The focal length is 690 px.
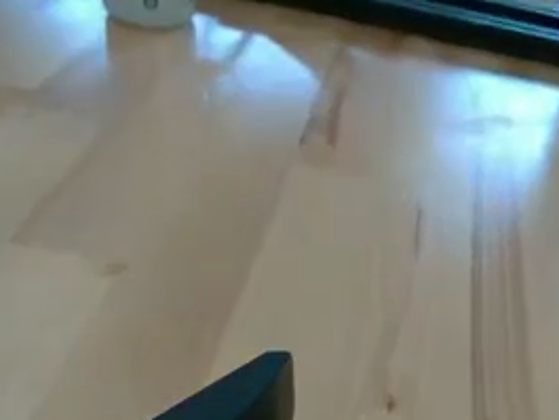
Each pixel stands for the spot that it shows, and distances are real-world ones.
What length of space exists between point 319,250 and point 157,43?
0.705 ft

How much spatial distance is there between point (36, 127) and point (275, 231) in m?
0.134

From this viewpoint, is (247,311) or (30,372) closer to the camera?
(30,372)

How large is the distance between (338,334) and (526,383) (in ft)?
0.249

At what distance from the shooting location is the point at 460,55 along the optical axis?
1.642 ft

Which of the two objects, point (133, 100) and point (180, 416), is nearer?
point (180, 416)

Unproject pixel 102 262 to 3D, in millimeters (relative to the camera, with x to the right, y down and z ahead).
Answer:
(-69, 22, 289)

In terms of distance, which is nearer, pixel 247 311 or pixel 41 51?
pixel 247 311

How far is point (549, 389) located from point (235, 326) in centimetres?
12.4

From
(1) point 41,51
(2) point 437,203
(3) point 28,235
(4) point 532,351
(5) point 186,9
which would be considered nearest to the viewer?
(4) point 532,351

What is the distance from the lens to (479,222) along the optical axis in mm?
333

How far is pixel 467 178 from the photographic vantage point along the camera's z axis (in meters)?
0.365

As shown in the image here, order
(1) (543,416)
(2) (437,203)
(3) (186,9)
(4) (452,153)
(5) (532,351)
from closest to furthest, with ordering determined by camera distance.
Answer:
(1) (543,416) → (5) (532,351) → (2) (437,203) → (4) (452,153) → (3) (186,9)

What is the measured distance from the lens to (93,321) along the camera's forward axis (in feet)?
0.862

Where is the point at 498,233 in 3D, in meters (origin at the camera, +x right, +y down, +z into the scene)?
(0.109, 0.011, 0.328)

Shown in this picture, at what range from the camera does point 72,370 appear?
0.244 m

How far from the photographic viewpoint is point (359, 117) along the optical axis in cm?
40.7

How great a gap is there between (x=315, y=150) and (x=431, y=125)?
0.276 ft

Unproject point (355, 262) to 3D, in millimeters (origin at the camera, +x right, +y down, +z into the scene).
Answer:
(34, 23, 301)

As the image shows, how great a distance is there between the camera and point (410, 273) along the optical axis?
29.7 centimetres

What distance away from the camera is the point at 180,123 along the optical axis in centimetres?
38.2

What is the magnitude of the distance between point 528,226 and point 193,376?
0.613 feet

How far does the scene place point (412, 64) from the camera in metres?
0.479
